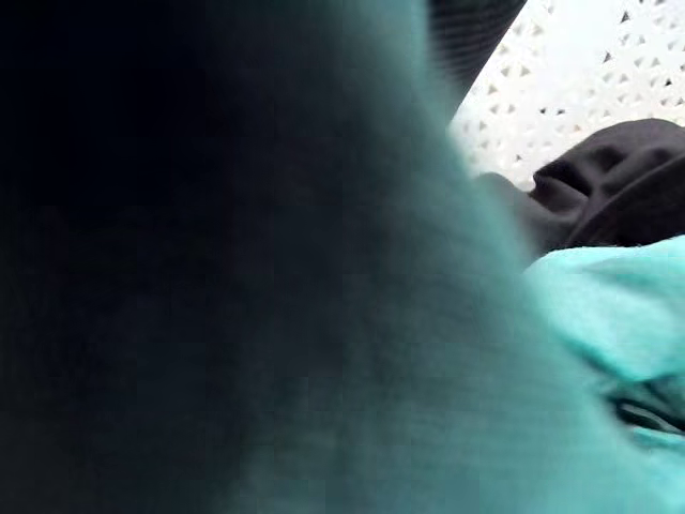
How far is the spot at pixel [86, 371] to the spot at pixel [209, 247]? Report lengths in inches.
0.8 in.

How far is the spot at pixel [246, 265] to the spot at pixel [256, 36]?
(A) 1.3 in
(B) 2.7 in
(A) 1.3 in

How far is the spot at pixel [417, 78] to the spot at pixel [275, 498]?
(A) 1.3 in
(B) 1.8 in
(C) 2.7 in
(C) 2.7 in

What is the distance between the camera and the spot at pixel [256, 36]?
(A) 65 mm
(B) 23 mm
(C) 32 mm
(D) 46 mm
(D) 46 mm

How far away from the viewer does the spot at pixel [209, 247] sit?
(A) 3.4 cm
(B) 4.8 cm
(B) 4.8 cm

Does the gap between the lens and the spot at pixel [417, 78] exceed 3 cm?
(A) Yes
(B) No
(A) Yes

